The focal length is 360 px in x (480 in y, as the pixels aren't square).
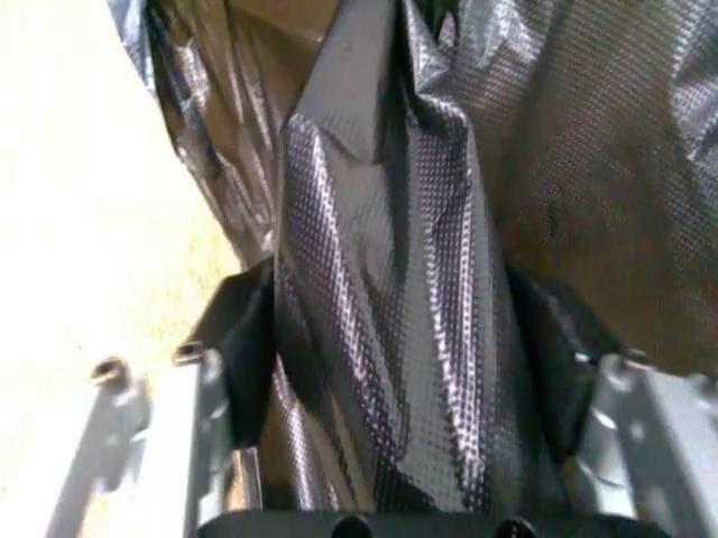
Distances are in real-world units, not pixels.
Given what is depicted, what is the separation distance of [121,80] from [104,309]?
0.476ft

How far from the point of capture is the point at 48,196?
0.911ft

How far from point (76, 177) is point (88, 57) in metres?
0.08

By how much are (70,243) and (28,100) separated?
0.299 feet

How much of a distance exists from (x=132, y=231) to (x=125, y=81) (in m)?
0.10

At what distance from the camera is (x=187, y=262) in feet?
0.99

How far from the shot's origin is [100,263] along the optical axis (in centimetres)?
28.3

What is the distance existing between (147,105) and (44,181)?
0.287 ft

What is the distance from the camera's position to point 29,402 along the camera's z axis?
0.26 metres

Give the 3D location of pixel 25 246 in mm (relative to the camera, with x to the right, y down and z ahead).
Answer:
(-246, -14, 269)

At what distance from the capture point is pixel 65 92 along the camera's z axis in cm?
29.0

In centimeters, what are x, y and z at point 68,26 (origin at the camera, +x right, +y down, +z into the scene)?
(-23.6, -15.1, 29.7)

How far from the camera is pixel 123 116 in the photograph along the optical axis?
0.986 feet

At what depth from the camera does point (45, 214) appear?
0.28 meters

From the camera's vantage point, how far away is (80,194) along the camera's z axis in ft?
0.93

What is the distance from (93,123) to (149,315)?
12.6 cm

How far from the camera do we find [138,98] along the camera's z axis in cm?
30.6

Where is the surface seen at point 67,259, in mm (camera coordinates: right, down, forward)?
(-220, -7, 276)
